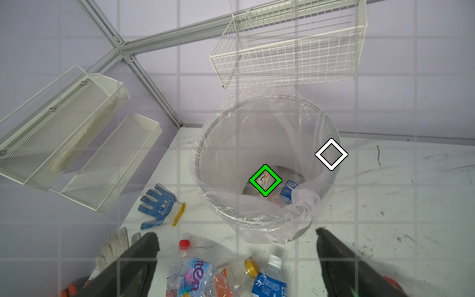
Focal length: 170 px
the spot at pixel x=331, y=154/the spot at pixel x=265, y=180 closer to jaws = the spot at pixel x=331, y=154
